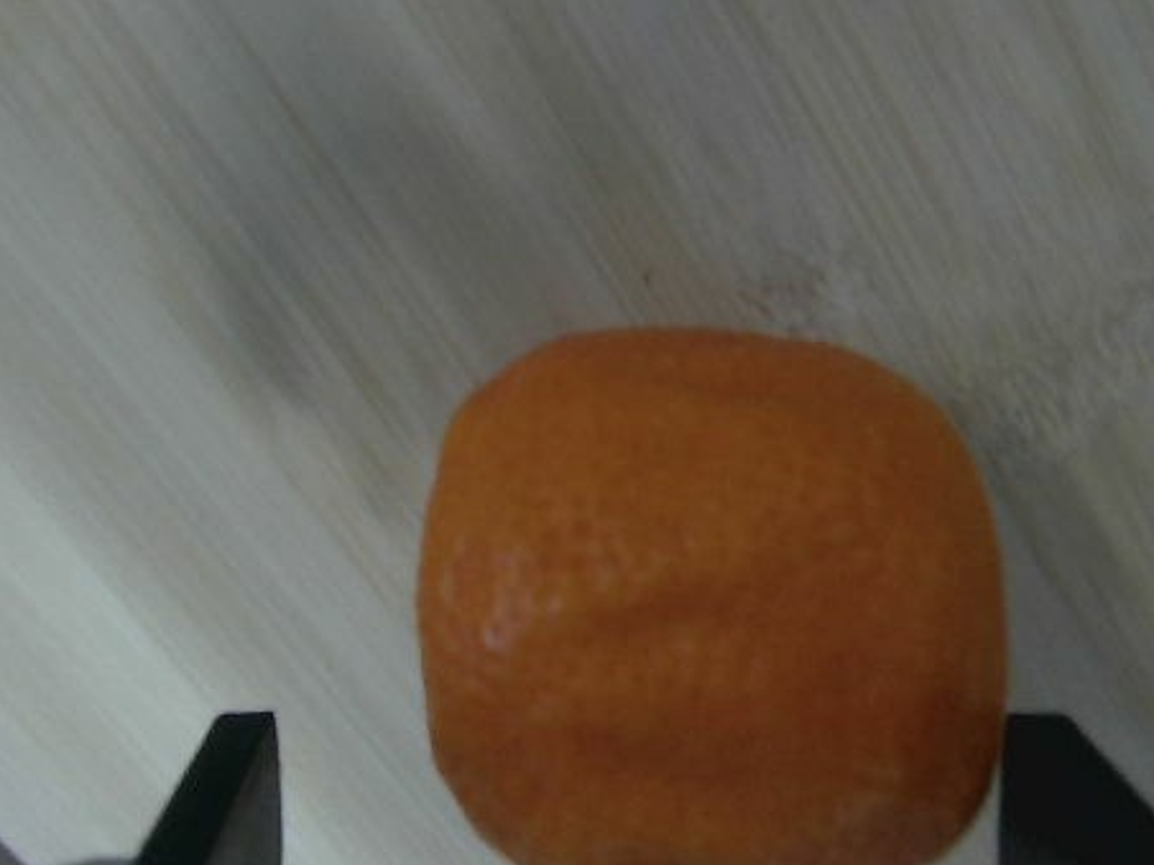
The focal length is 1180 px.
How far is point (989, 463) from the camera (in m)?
0.17
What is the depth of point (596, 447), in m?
0.14
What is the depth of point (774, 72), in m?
0.16
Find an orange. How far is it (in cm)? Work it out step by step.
Location: (711, 577)
Endpoints: (419, 625), (1002, 625)
Apparent size = 1002 - 419 = 583 px
True size: about 7.0 cm
Depth = focal length * true size / apparent size = 1180 * 7.0 / 583 = 14.2 cm
